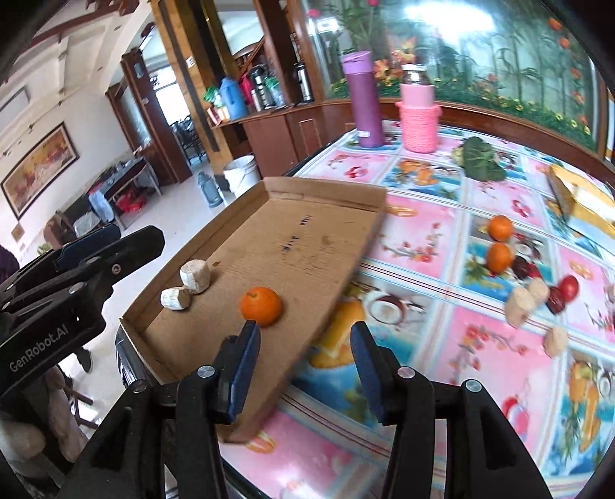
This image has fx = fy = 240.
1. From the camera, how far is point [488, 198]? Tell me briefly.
Somewhere near 26.2 cm.
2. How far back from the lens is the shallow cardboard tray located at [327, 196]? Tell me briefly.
Depth: 32.0 cm.
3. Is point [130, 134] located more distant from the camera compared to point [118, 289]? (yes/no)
yes
